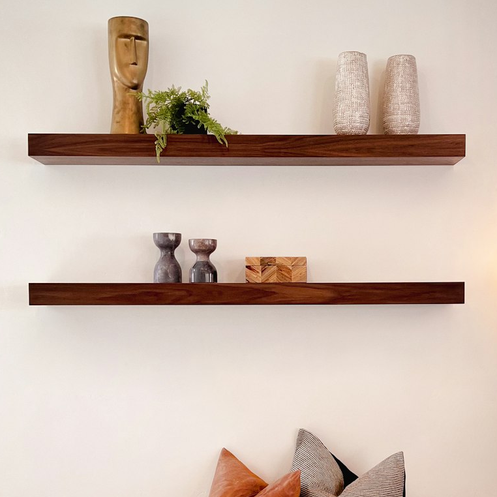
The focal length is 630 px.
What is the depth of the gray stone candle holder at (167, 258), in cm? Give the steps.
Opposite edges: (167, 232), (167, 283)
Actual size ≈ 16.3 cm
Apparent size = 283 − 232 = 51 px
Distance from the camera = focal length × actual size / apparent size = 630 × 16.3 / 51 = 201.4 cm
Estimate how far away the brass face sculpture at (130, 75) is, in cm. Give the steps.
Opposite edges: (127, 16), (127, 134)
Actual size ≈ 37.6 cm
Apparent size = 134 − 16 = 118 px
Distance from the camera = focal length × actual size / apparent size = 630 × 37.6 / 118 = 200.7 cm
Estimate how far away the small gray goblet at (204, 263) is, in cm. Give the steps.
Opposite edges: (202, 238), (203, 283)
Actual size ≈ 14.2 cm
Apparent size = √((203 − 202)² + (283 − 238)²) = 45 px
Distance from the camera = focal length × actual size / apparent size = 630 × 14.2 / 45 = 198.8 cm
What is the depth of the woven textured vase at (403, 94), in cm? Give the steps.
Opposite edges: (400, 55), (400, 134)
Actual size ≈ 25.6 cm
Apparent size = 134 − 55 = 79 px
Distance from the camera = focal length × actual size / apparent size = 630 × 25.6 / 79 = 204.2 cm
